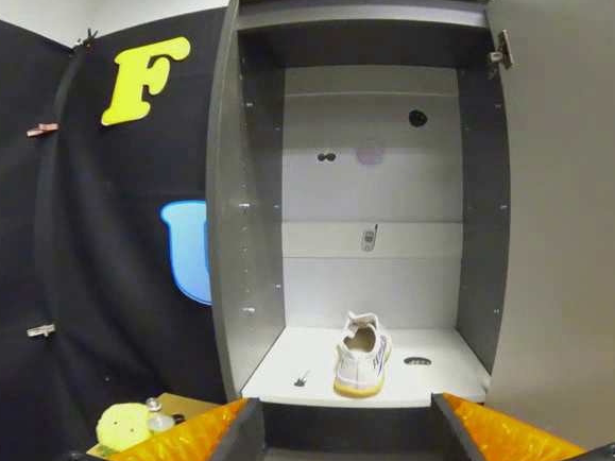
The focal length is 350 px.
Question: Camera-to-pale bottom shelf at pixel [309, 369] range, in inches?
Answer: 19.2 inches

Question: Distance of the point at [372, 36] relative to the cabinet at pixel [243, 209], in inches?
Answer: 13.9 inches

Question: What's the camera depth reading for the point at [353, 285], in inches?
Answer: 25.9 inches

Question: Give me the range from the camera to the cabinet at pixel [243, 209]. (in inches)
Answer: 19.0 inches

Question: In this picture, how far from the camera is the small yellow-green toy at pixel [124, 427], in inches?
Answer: 22.5 inches

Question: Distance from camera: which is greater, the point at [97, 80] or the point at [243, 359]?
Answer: the point at [97, 80]

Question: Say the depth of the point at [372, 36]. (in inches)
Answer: 17.3 inches

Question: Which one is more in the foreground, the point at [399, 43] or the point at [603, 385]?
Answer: the point at [603, 385]

